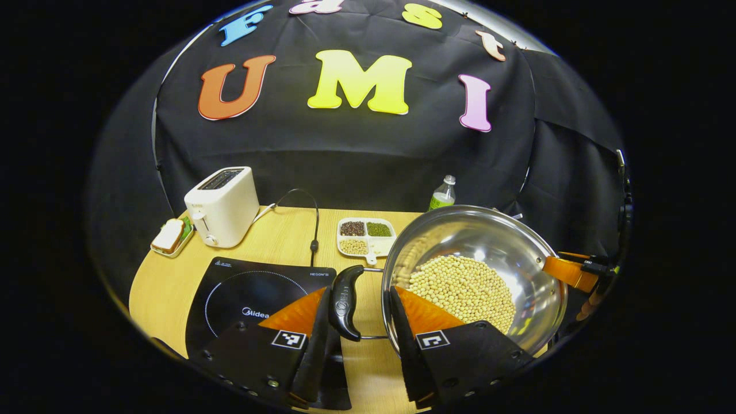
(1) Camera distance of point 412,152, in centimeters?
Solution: about 58.5 cm
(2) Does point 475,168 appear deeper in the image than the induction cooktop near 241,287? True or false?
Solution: true
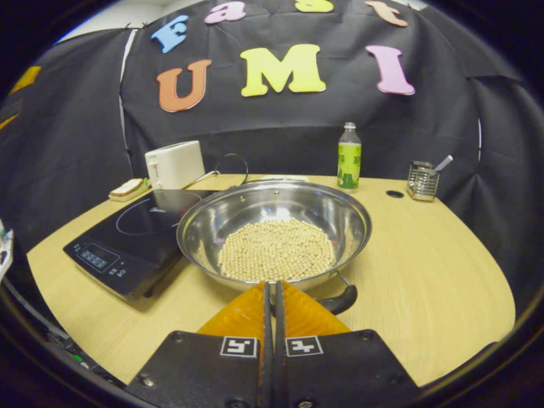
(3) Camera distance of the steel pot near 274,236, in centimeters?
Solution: about 32.9 cm
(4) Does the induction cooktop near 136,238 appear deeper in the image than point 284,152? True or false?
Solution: false
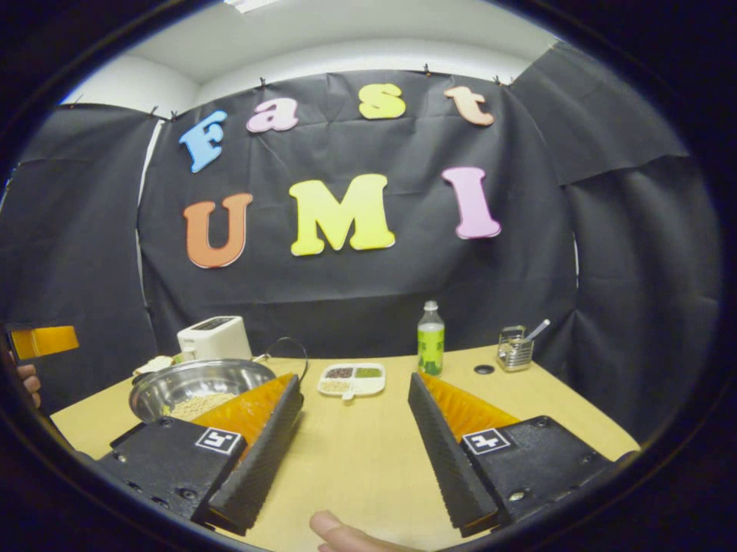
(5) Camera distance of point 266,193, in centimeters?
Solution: about 80.3 cm
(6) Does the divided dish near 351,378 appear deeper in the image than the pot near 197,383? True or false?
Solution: true
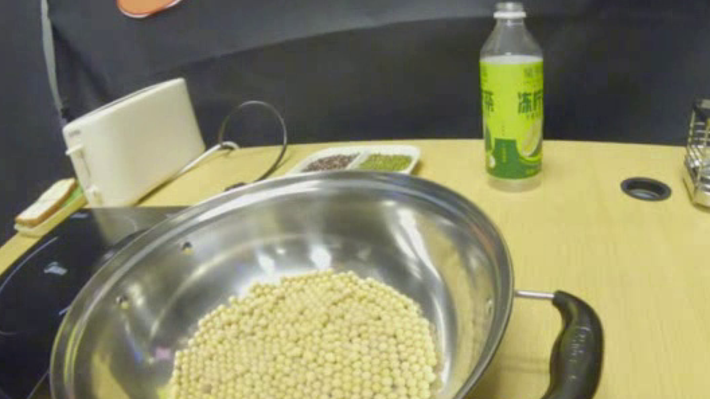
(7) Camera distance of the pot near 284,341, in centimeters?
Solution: about 26.6 cm
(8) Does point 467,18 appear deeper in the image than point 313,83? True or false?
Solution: false
